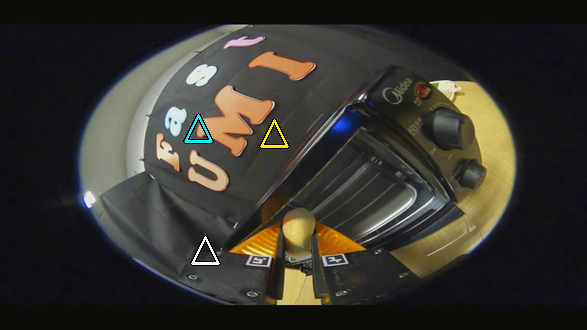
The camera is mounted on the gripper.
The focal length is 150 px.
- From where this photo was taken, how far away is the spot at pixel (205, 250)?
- Around 812 millimetres.
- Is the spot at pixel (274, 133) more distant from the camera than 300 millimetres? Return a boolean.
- true
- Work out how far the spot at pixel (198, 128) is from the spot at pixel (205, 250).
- Close to 968 millimetres.
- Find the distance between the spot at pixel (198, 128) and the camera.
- Somewhere near 666 millimetres.
